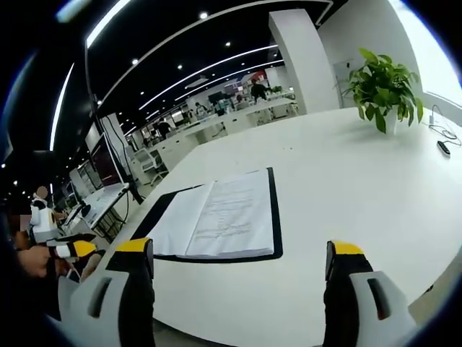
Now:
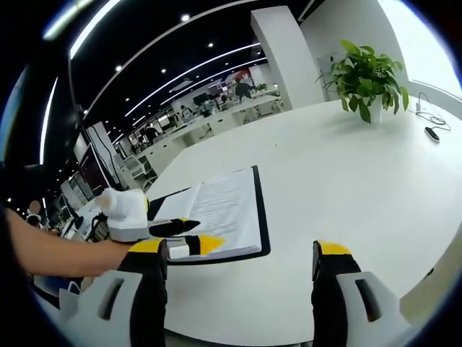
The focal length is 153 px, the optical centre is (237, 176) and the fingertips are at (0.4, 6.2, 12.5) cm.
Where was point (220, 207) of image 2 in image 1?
[233, 206]
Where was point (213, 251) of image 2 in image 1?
[224, 251]
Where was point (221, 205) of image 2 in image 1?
[234, 205]
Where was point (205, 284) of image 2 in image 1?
[213, 284]
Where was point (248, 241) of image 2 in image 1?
[261, 243]
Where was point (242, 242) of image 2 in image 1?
[255, 244]
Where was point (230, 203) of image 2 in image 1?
[244, 204]
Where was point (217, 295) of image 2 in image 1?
[225, 295]
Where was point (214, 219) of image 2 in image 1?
[226, 218]
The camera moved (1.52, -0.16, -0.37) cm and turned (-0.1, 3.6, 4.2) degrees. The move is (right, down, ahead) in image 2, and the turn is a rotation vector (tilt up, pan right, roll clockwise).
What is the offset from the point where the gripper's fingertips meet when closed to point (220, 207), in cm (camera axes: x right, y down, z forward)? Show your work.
In image 1: (233, 206)
Lens distortion: small
With the camera's turn undone = (233, 206) rotated by (0.1, -3.6, -4.2) degrees = (226, 206)
Disparity in x = 226 - 220 = 6 px, too small to triangulate
Estimated depth ≈ 37.5 cm
Right of the camera = (x - centre x) * depth / focal length = (220 - 237) * 37.5 / 153 = -4.2 cm
Down from the camera = (y - centre y) * depth / focal length = (207 - 176) * 37.5 / 153 = 7.6 cm
From the fingertips = (right, down, depth) - fingertips = (-4.2, 7.6, 37.5) - (0.4, 6.2, 12.5) = (-4.6, 1.4, 25.0) cm
If I closed now, would that point be between the fingertips? no
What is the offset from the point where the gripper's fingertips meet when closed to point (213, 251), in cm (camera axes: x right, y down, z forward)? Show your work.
In image 1: (224, 251)
Lens distortion: small
With the camera's turn undone = (224, 251) rotated by (0.1, -3.6, -4.2) degrees = (220, 252)
Disparity in x = 220 - 213 = 7 px, too small to triangulate
Estimated depth ≈ 25.9 cm
Right of the camera ≈ -4.4 cm
Down from the camera ≈ 14.1 cm
From the fingertips = (right, down, depth) - fingertips = (-4.4, 14.1, 25.9) - (0.4, 6.2, 12.5) = (-4.8, 7.9, 13.4) cm
If I closed now, would that point be between the fingertips? no
